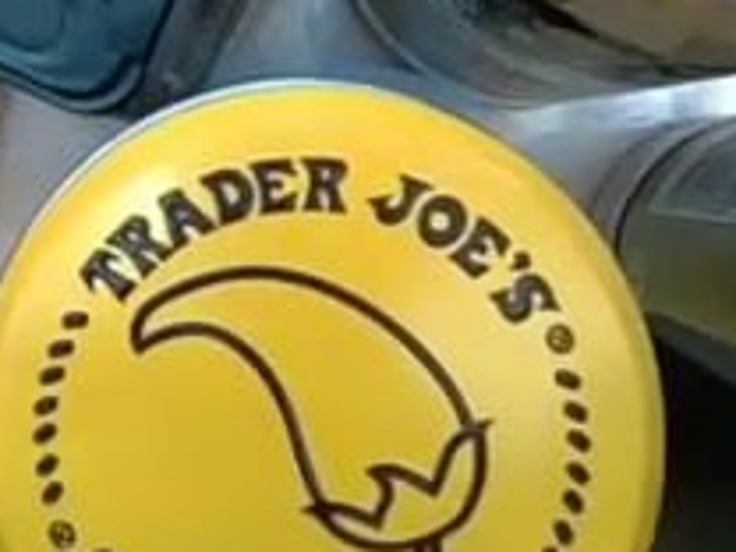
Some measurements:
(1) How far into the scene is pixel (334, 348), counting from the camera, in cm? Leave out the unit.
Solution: 8
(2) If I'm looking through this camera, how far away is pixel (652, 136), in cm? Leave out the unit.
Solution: 19
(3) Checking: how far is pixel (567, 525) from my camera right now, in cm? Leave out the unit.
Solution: 8
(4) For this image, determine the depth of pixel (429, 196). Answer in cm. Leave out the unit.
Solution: 8
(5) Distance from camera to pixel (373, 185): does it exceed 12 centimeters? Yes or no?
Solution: no
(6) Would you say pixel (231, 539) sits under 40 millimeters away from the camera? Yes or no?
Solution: no
